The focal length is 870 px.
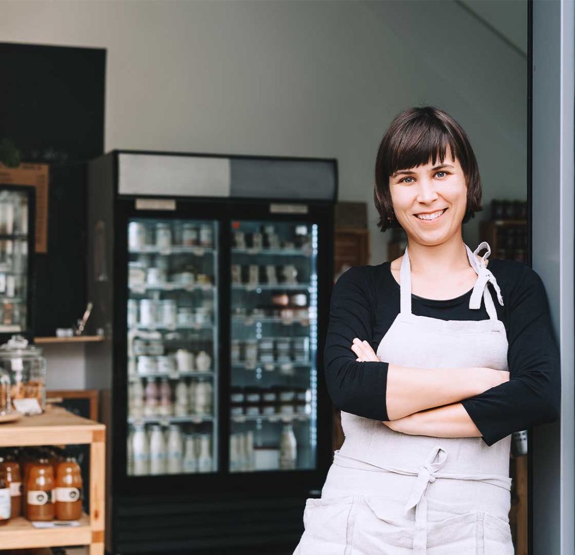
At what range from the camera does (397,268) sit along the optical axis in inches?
69.6

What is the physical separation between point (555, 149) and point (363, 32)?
520cm

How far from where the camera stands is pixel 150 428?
5.69 metres

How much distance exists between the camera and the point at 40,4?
5.95 metres

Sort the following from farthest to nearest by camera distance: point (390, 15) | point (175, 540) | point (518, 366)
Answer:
point (390, 15)
point (175, 540)
point (518, 366)

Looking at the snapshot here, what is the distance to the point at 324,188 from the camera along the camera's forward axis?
5520 mm

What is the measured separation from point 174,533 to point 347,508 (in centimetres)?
384

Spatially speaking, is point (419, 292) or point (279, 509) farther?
point (279, 509)

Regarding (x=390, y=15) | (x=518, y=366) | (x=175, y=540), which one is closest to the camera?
(x=518, y=366)

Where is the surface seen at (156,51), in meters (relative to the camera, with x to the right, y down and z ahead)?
(-0.93, -1.60, 6.15)

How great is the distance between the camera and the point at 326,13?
21.5ft

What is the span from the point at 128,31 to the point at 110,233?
165 cm

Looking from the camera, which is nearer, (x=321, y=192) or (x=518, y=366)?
(x=518, y=366)

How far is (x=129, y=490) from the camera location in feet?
17.3

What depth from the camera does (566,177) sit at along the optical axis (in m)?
1.65

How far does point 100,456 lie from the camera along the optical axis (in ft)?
9.91

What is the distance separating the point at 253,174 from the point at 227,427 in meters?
1.61

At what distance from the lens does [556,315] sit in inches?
65.5

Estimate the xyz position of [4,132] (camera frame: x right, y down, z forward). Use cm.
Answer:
(-193, -98, 593)

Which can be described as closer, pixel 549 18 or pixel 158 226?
pixel 549 18

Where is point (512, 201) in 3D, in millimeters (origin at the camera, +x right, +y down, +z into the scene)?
(1690, -574, 6531)

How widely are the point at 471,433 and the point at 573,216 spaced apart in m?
0.46

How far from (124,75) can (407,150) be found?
4.80m
